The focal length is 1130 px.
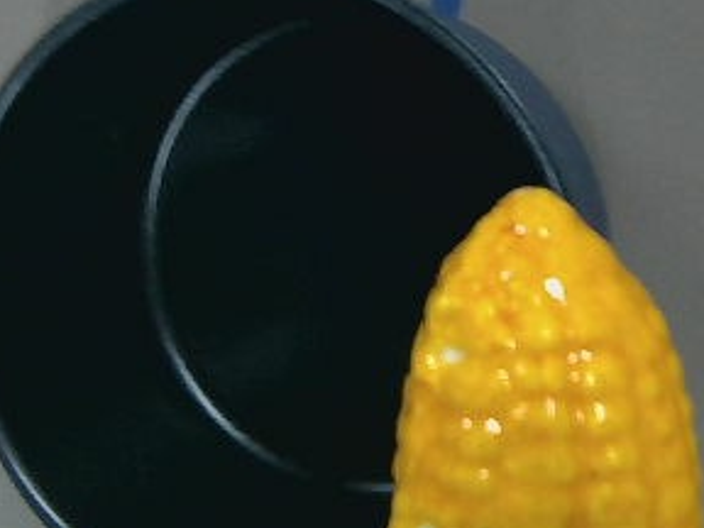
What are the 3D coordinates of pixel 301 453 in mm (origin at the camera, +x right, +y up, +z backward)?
(-16, -61, -373)

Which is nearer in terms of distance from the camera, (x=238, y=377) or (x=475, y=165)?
(x=475, y=165)

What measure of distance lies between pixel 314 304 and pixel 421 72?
0.083 m

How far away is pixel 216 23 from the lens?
33.0 cm

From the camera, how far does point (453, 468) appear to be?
136mm

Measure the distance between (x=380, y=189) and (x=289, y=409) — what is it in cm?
7.8

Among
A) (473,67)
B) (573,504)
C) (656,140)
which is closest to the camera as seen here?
(573,504)

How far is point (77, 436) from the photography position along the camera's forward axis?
33.9 centimetres

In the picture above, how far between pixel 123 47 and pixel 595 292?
0.210 metres

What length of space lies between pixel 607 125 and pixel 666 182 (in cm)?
2.4

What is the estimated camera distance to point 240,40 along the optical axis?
352 mm

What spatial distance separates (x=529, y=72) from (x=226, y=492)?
0.158m

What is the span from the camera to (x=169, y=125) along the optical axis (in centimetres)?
37.1

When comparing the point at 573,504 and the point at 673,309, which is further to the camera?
the point at 673,309

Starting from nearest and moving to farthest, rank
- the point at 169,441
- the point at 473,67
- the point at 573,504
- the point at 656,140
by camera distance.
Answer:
the point at 573,504 < the point at 473,67 < the point at 656,140 < the point at 169,441

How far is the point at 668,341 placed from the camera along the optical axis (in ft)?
0.469

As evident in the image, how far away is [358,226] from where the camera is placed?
36.1 cm

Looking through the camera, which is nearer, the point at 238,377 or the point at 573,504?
the point at 573,504

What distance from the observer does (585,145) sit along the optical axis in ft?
1.110

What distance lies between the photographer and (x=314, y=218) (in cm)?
36.4

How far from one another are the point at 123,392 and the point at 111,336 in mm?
18

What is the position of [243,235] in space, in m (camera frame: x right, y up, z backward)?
(-0.035, 0.009, -0.372)

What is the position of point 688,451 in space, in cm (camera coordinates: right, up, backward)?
(4.1, -2.3, -13.8)
